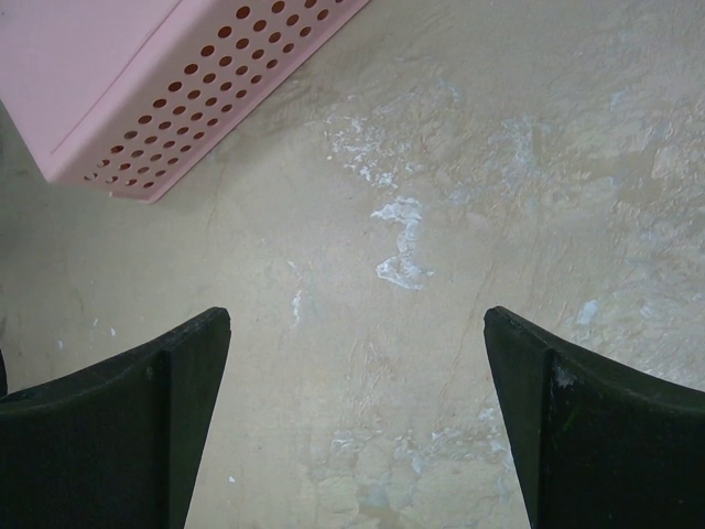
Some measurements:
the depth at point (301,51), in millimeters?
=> 284 millimetres
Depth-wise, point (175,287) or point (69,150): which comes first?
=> point (69,150)
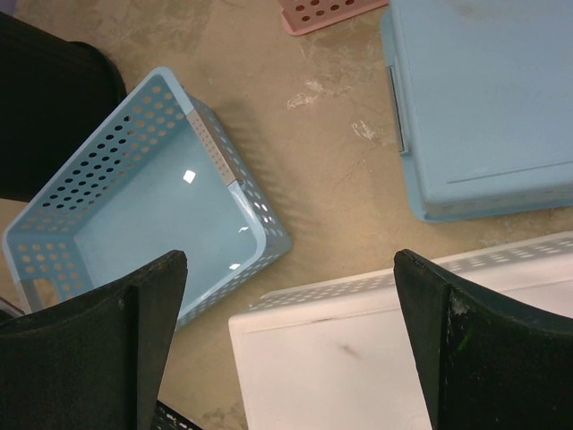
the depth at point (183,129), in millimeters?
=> 410 millimetres
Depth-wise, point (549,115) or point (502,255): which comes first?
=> point (549,115)
